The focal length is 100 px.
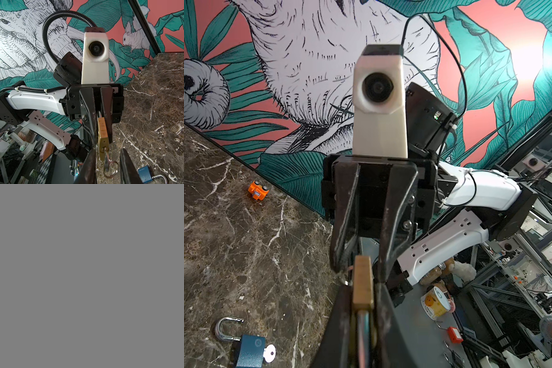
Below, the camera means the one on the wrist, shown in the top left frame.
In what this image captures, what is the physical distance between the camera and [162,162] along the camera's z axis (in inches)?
10.87

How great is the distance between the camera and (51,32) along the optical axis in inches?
25.43

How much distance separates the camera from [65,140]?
470mm

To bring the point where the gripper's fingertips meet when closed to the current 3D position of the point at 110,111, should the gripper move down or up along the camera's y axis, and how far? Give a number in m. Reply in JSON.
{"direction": "up", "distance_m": 0.030}

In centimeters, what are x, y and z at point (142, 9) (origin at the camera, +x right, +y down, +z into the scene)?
(31.9, -48.9, 62.3)

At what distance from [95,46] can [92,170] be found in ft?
0.424

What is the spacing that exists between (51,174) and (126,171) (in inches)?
30.41

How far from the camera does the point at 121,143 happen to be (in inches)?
17.16

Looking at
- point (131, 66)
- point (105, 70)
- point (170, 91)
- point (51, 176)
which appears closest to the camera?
point (105, 70)

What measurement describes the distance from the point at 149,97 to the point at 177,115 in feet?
0.545

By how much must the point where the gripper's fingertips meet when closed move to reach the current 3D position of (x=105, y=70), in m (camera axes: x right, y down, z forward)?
(0.010, -0.086, 0.076)

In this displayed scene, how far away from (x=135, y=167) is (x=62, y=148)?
306mm

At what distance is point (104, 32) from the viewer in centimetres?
14.0

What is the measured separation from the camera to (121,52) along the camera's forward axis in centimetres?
71.9

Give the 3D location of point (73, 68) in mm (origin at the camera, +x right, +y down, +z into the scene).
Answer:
(-40, -49, 242)

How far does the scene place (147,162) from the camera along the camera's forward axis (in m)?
0.309

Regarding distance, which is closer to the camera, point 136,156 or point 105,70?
point 105,70

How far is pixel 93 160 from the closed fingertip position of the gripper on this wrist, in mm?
20

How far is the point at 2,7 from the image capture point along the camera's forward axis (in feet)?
1.951

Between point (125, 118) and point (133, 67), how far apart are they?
413 millimetres

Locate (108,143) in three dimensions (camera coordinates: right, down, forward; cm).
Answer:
(1.7, 4.8, 10.0)

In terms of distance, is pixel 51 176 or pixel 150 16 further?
pixel 51 176

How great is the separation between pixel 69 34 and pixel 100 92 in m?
0.614

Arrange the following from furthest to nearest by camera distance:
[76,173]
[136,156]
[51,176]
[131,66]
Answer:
[131,66] > [51,176] > [76,173] > [136,156]

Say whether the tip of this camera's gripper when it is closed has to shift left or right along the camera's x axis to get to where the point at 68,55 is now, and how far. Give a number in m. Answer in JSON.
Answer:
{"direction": "left", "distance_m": 0.064}

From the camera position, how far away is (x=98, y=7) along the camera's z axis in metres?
0.634

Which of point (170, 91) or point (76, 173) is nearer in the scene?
point (170, 91)
